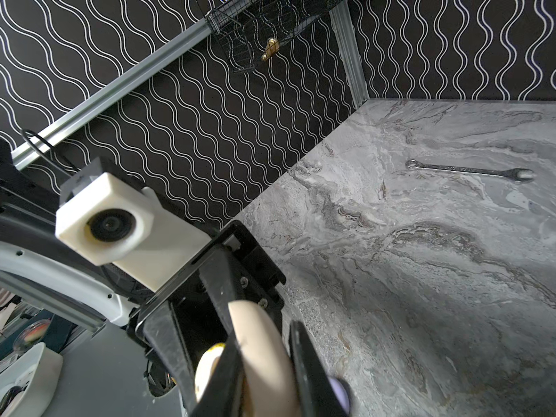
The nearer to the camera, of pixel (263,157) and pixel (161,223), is pixel (161,223).
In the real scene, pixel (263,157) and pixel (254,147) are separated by 4.7 cm, point to point.
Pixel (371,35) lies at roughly 66.2 cm from the camera.
